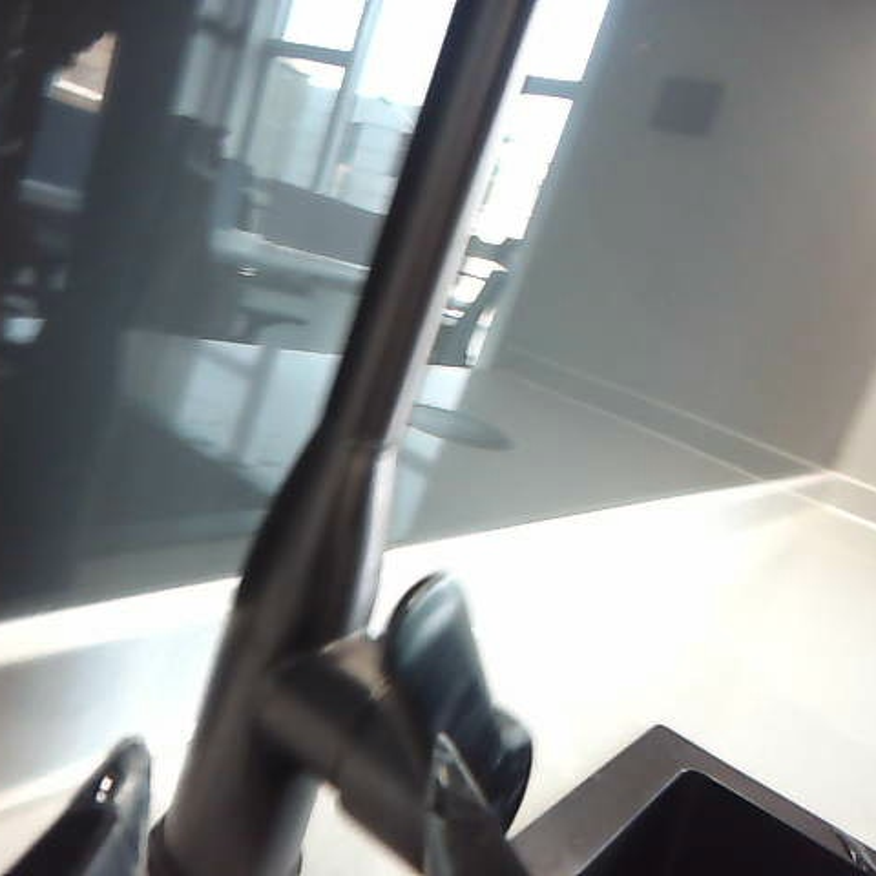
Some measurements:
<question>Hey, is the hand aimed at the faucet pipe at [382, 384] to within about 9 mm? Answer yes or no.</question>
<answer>No</answer>
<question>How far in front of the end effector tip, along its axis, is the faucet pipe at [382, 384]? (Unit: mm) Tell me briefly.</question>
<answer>Close to 138 mm.</answer>
